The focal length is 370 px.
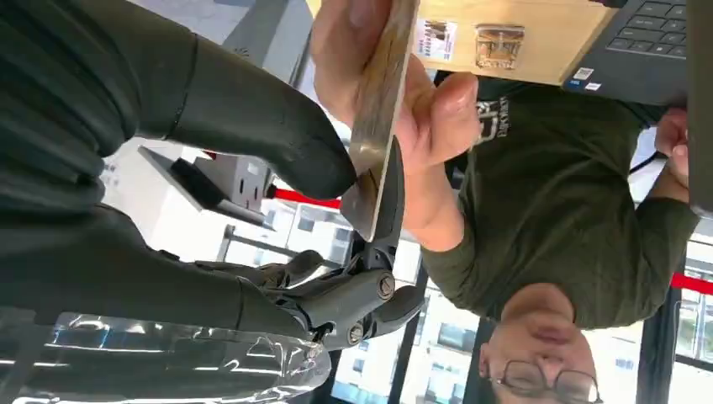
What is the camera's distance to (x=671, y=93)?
472 millimetres

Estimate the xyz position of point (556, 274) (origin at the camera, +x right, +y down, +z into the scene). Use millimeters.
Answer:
(372, 131, 675)

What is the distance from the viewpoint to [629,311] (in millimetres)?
669

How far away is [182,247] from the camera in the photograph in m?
3.181

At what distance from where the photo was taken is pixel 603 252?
2.199 ft

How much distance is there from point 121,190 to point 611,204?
3.324 metres

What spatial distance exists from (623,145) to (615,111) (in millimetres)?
72

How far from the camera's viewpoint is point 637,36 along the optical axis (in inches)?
15.53

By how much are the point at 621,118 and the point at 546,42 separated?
0.414 m

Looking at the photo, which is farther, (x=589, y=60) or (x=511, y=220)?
(x=511, y=220)

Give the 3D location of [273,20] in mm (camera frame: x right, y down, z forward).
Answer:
(-283, -625, 1227)

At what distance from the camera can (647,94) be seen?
1.595ft

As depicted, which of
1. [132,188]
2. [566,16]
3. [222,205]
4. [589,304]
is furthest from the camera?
[132,188]

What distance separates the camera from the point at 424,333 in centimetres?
353.7

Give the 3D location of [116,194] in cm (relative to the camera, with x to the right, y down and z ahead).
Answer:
(-197.2, -8.1, 295.7)

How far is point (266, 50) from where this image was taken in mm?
1209

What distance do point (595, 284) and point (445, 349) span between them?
10.139 feet

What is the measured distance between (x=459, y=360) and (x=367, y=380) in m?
0.899

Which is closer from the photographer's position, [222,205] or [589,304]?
[589,304]

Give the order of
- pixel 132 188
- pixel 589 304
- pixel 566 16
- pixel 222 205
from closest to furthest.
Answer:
1. pixel 566 16
2. pixel 589 304
3. pixel 222 205
4. pixel 132 188

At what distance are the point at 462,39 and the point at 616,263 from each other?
1.656 ft

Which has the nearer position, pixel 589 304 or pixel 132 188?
pixel 589 304

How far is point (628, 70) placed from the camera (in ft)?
1.478
